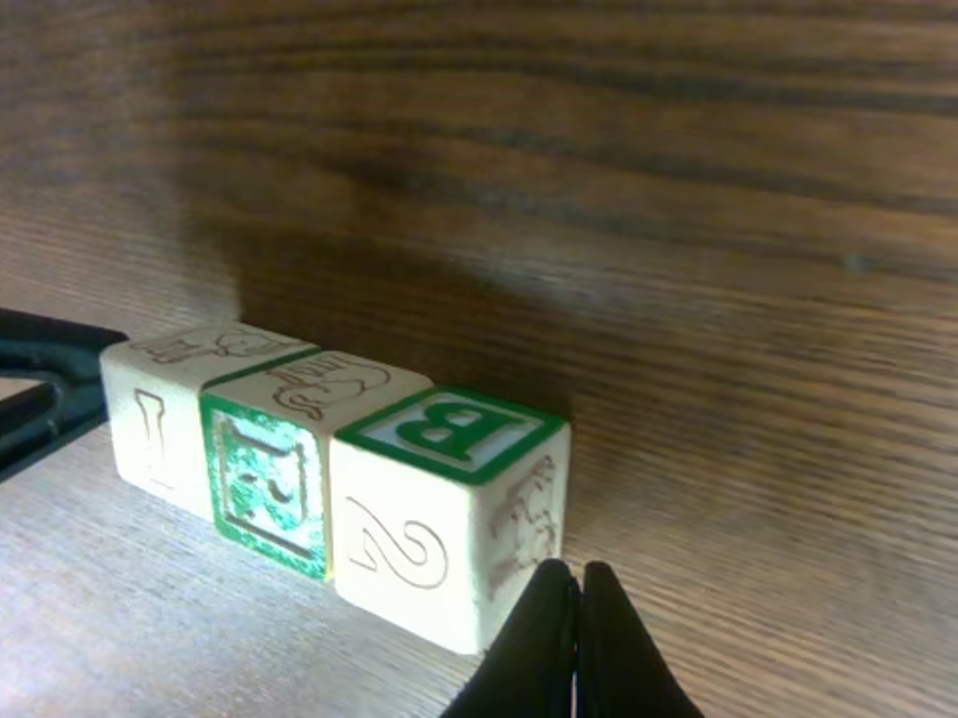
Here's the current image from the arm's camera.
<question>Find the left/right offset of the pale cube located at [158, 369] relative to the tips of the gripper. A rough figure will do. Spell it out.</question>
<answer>eight centimetres left</answer>
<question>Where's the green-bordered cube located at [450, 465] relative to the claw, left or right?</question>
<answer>left</answer>
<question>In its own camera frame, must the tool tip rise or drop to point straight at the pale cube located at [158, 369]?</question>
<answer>up</answer>
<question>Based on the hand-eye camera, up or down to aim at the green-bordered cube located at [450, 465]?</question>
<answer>up</answer>
